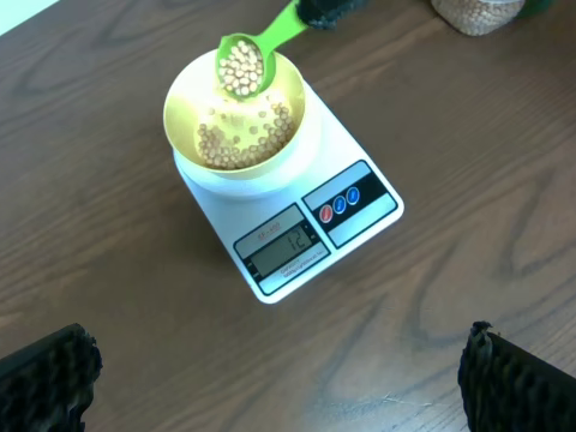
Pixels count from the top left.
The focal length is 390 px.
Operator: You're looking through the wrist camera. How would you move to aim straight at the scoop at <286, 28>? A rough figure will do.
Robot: right by 0.00 m / up by 0.07 m
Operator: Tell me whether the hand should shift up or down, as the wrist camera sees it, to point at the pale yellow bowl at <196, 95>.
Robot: up
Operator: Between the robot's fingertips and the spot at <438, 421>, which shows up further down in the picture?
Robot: the spot at <438, 421>
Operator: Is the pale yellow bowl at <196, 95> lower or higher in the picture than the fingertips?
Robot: higher
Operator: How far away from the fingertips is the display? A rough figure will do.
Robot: ~0.24 m
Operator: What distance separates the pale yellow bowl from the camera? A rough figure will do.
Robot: ~0.35 m
